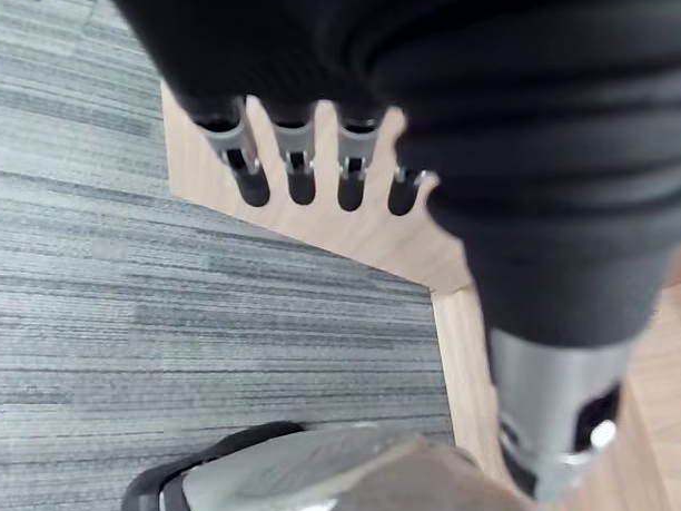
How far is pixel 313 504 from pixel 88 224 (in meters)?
0.431

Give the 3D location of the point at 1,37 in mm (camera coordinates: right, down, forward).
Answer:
(-475, -305, 484)

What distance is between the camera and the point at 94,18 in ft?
1.824

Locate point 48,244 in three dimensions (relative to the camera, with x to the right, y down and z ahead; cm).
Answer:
(-33.2, -1.2, 39.5)

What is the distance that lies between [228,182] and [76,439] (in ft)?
0.970

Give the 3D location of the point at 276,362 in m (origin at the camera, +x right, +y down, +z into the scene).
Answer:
(-0.082, 0.138, 0.432)

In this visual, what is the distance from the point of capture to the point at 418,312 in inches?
21.58

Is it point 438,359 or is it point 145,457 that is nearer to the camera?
point 145,457

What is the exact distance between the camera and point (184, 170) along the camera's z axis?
366 millimetres

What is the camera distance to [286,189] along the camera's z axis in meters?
0.361

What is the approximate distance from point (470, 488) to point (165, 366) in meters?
0.360

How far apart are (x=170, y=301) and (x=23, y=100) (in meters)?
0.333

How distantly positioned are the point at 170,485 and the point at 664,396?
2.308 ft

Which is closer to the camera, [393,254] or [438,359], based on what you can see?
[393,254]

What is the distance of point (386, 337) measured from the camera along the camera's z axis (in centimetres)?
50.7

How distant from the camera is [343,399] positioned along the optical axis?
444 millimetres

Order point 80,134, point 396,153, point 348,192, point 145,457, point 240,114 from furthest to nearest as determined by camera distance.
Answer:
point 80,134 > point 145,457 > point 348,192 > point 240,114 > point 396,153

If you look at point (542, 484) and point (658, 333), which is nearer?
point (542, 484)

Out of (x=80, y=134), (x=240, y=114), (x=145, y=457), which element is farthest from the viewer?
(x=80, y=134)

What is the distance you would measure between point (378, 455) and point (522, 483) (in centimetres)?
11.3

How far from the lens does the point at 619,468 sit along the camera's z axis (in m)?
0.487

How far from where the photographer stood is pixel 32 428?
321 mm

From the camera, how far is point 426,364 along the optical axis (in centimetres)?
51.3
